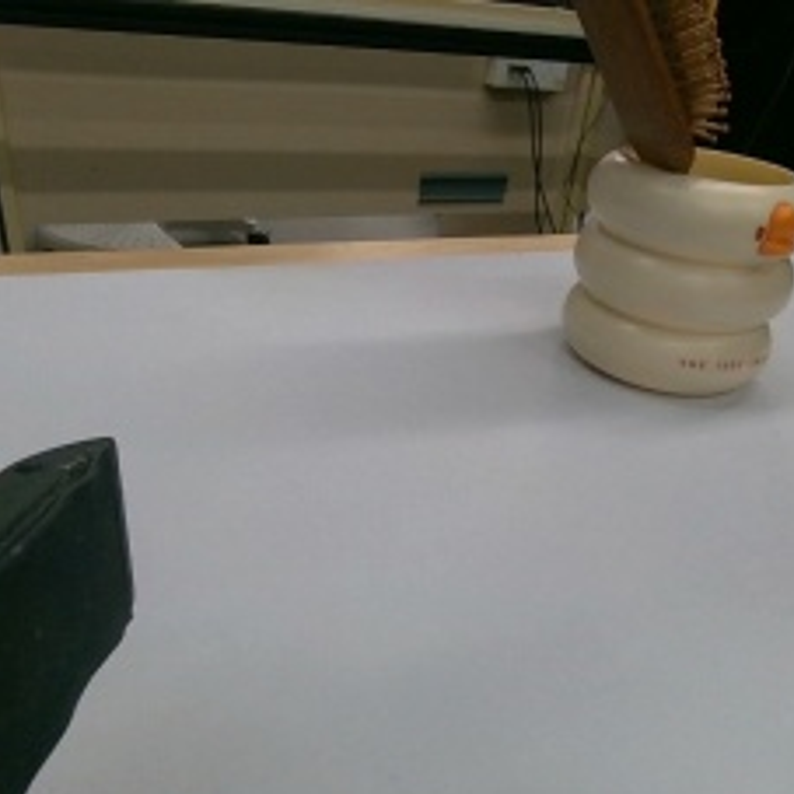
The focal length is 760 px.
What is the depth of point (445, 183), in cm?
162.5
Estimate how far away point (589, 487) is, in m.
0.284
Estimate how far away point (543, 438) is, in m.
0.313
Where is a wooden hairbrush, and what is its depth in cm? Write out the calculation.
Position in the image: (652, 36)
Endpoints: (608, 90), (721, 68)
Span in the image = √((721 − 608)² + (90 − 68)²) = 115 px
Real span ≈ 4.5 cm
Distance = focal length × real span ÷ span in the image = 760 × 4.5 ÷ 115 = 29.7 cm
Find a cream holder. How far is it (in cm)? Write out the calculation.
Position in the image: (694, 236)
Endpoints: (575, 248), (788, 290)
Span in the image = √((788 − 575)² + (290 − 248)²) = 217 px
Real span ≈ 9.6 cm
Distance = focal length × real span ÷ span in the image = 760 × 9.6 ÷ 217 = 33.6 cm
